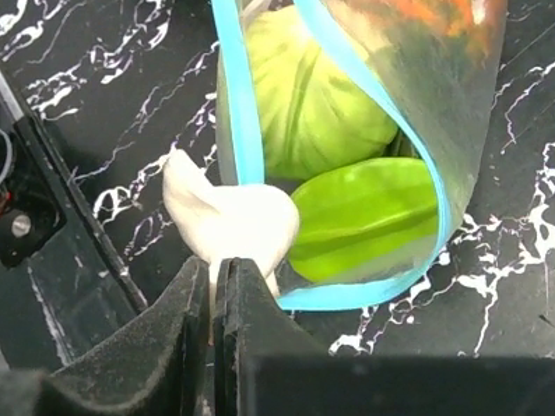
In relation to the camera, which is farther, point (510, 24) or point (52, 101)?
point (52, 101)

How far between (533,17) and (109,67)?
1.116 feet

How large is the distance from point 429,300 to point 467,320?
0.97 inches

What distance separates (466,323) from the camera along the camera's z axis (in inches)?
14.49

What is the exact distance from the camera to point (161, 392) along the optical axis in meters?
0.068

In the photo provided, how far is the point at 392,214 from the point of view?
0.304 metres

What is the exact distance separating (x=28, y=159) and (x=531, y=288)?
1.363ft

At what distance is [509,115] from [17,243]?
0.399 meters

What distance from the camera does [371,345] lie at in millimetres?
385

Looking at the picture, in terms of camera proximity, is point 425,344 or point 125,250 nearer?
point 425,344

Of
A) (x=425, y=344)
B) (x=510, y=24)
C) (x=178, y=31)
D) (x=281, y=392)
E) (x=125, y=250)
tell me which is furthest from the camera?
(x=178, y=31)

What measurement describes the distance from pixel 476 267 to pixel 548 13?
174mm

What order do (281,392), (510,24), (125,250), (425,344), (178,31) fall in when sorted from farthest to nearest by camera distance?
(178,31) > (125,250) > (510,24) > (425,344) > (281,392)

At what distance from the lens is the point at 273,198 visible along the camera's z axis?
173mm

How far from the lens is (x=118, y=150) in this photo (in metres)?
0.500

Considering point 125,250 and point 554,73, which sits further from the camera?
point 125,250

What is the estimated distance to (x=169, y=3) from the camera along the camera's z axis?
0.521 m

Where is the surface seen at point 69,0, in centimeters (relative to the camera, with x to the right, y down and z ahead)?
(-20.1, -20.0, 57.0)

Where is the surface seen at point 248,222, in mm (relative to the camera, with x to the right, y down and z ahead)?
(-8, 4, 168)

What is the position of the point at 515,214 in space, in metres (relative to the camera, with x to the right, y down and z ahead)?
(0.144, 0.004, 0.374)

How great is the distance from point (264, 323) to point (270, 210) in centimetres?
7.5

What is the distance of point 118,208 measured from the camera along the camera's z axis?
0.484 metres

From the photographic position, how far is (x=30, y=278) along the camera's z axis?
1.633 feet
